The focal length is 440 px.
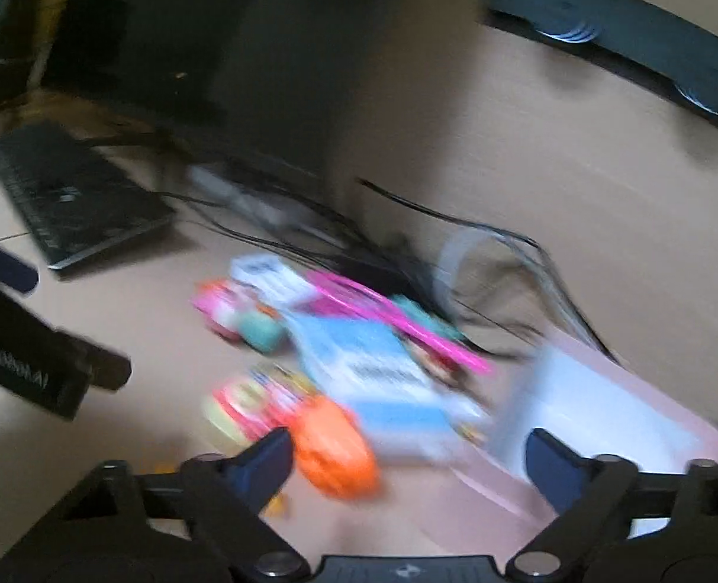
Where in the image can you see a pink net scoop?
(396, 315)

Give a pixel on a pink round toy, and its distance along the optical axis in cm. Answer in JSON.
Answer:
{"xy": [224, 309], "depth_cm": 27.2}

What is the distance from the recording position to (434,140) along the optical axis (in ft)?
1.43

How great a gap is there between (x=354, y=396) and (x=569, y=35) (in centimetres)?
36.4

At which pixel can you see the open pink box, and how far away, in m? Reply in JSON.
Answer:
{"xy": [609, 403], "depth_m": 0.287}

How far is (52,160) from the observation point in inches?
14.03

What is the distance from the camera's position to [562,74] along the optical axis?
353 millimetres

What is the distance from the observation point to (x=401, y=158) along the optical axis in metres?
0.46

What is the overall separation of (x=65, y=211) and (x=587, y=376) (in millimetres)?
423

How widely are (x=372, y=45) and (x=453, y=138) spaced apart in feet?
0.49

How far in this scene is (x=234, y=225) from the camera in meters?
0.42

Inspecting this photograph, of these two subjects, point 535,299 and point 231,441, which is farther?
point 535,299

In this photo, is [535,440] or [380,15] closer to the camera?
[535,440]

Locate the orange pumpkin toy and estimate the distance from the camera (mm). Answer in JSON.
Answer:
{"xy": [337, 451], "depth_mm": 189}

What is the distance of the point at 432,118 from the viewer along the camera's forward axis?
0.43 m

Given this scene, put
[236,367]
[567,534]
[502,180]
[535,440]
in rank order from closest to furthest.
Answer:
[567,534] < [535,440] < [236,367] < [502,180]

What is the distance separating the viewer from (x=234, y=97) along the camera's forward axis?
1.253 ft

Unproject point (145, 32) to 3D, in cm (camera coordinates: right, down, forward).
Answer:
(-25.9, -31.1, 41.8)

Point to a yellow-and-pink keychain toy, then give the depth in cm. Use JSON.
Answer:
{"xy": [242, 409], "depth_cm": 20.7}

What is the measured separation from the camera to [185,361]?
0.24 meters

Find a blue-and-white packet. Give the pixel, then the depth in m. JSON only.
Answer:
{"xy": [378, 380], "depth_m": 0.236}

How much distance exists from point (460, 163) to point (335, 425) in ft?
1.04

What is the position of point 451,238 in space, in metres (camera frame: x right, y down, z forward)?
(0.095, -0.055, 0.451)
